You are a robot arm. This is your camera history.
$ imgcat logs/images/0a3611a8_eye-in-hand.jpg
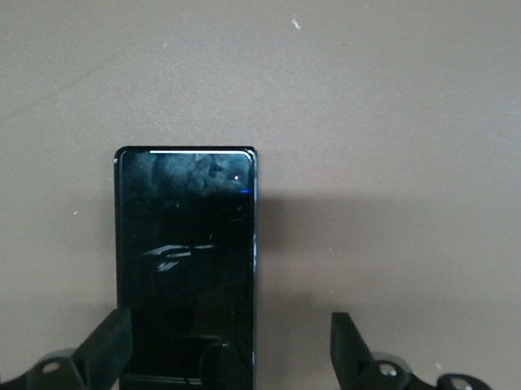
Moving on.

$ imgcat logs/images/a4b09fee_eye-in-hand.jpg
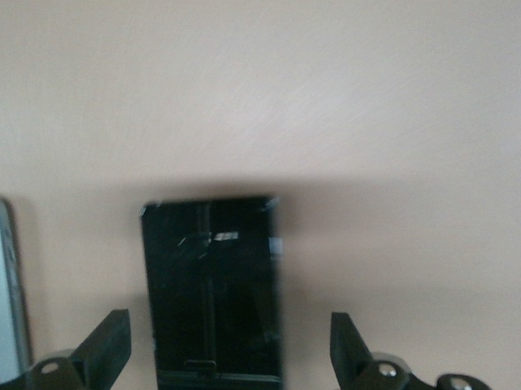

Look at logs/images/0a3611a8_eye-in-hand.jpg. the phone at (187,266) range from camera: 0.169m
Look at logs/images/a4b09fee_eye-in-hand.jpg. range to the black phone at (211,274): 0.180m
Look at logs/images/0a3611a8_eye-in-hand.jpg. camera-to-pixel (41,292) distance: 0.181m
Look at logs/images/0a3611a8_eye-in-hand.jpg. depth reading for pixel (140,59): 0.174m
